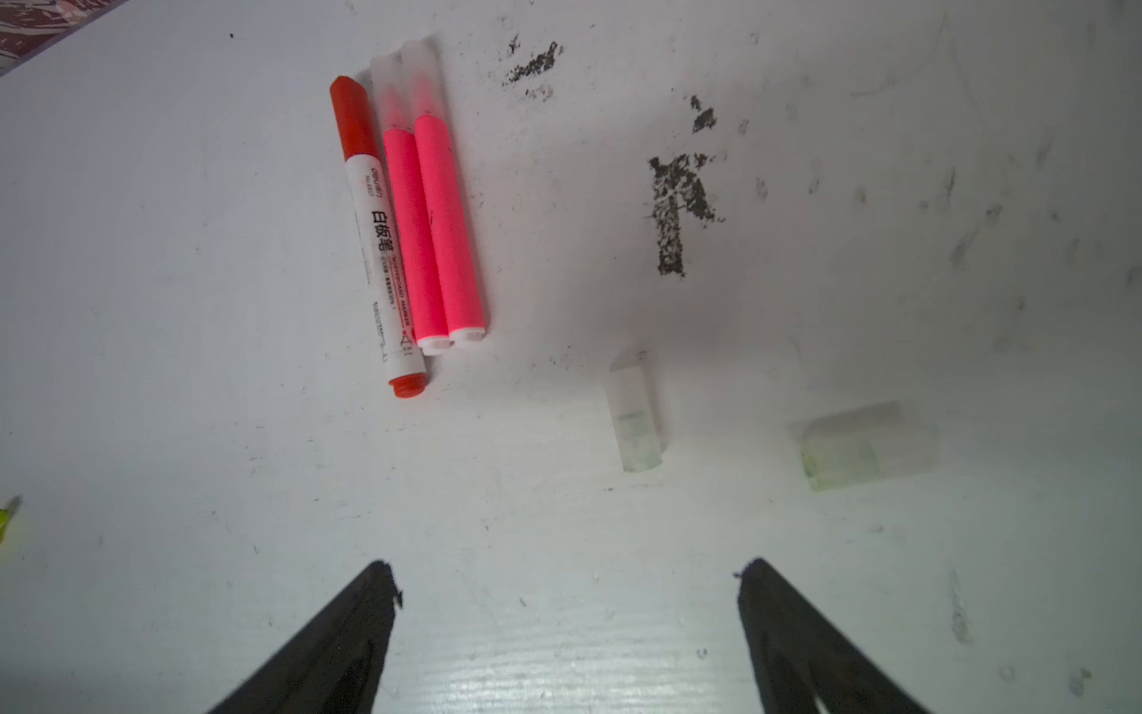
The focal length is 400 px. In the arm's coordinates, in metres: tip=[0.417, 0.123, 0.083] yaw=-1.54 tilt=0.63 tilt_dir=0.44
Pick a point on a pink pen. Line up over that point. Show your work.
Pink pen: at (418, 58)
Spot straight below the gripper: (612, 503)
Gap right in the picture: about -0.087 m
Gap up in the picture: about 0.189 m
Picture right, in the arm's axes = (cos(yaw), sin(yaw)) = (cos(-1.54), sin(-1.54)) = (0.031, -1.000)
Picture up, in the arm's axes = (-sin(yaw), cos(yaw)) = (1.000, 0.031)
Move = gap right * picture right + gap up * picture up = -0.087 * (0.031, -1.000) + 0.189 * (1.000, 0.031) = (0.186, 0.093) m
Goal = tip + move = (0.417, 0.123) + (0.186, 0.093) = (0.603, 0.216) m
Length of the move = sqrt(0.186^2 + 0.093^2) = 0.208 m
Lined up before the move (within 0.02 m)? 0.208 >= 0.02, so no
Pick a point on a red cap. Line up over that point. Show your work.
Red cap: at (351, 97)
Spot straight below the gripper: (612, 503)
Gap right in the picture: about -0.118 m
Gap up in the picture: about 0.171 m
Picture right, in the arm's axes = (cos(yaw), sin(yaw)) = (cos(-1.54), sin(-1.54)) = (0.031, -1.000)
Picture up, in the arm's axes = (-sin(yaw), cos(yaw)) = (1.000, 0.031)
Move = gap right * picture right + gap up * picture up = -0.118 * (0.031, -1.000) + 0.171 * (1.000, 0.031) = (0.167, 0.123) m
Goal = tip + move = (0.417, 0.123) + (0.167, 0.123) = (0.584, 0.246) m
Length of the move = sqrt(0.167^2 + 0.123^2) = 0.207 m
Lined up before the move (within 0.02 m)? 0.207 >= 0.02, so no
